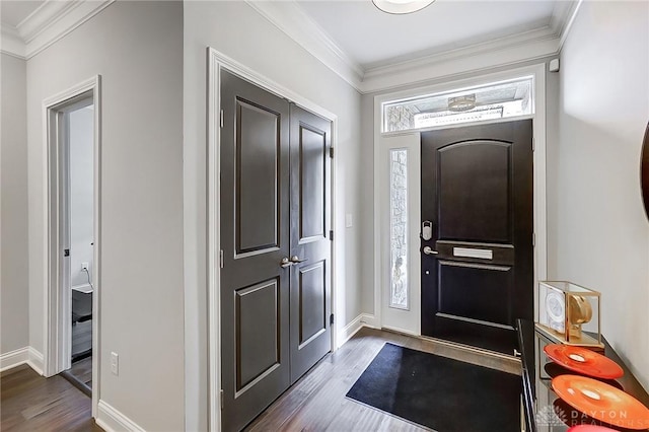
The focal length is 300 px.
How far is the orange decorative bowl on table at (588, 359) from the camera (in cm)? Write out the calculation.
Edges: (543, 348), (623, 374)
Actual size ≈ 30.0 cm
Apparent size = sqrt((623 - 543)^2 + (374 - 348)^2) = 84 px
Depth = focal length * actual size / apparent size = 300 * 30.0 / 84 = 107.1 cm
